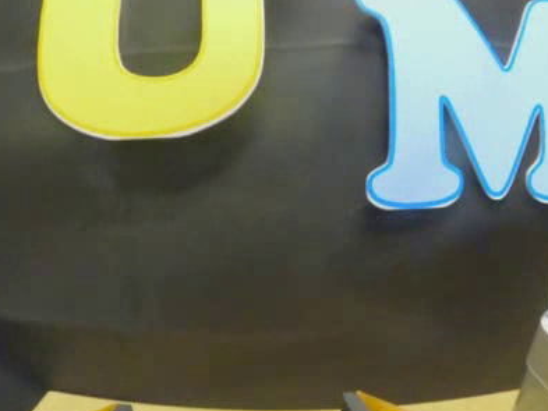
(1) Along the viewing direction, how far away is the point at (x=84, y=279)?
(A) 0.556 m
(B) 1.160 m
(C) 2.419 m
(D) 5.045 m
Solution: (A) 0.556 m
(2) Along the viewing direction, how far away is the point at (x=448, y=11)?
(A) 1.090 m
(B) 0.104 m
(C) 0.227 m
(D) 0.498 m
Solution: (D) 0.498 m
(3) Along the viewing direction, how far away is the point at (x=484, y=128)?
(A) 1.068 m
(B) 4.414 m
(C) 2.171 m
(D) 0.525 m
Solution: (D) 0.525 m
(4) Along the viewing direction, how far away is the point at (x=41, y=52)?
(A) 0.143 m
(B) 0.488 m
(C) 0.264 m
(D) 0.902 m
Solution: (B) 0.488 m
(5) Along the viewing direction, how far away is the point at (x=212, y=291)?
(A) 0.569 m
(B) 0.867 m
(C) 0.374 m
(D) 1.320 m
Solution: (A) 0.569 m
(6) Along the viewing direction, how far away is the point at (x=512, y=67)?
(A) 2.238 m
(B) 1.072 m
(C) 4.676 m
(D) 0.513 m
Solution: (D) 0.513 m
